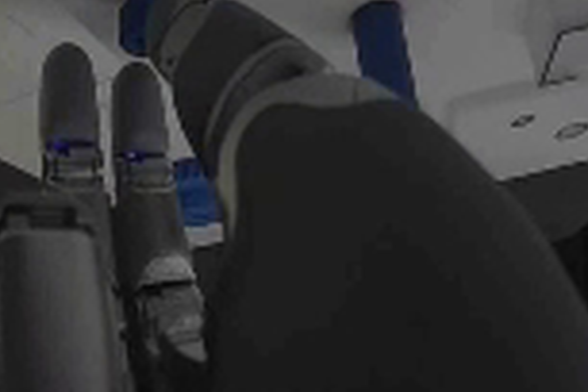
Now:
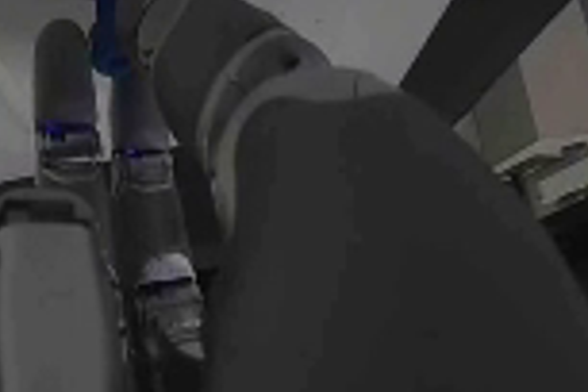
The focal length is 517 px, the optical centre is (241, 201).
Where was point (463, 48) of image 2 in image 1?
out of view
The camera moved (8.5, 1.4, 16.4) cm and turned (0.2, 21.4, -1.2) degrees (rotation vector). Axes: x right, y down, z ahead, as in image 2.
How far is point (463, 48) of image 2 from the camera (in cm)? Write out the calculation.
In image 1: out of view, so can't triangulate
Estimated depth ≈ 22.8 cm
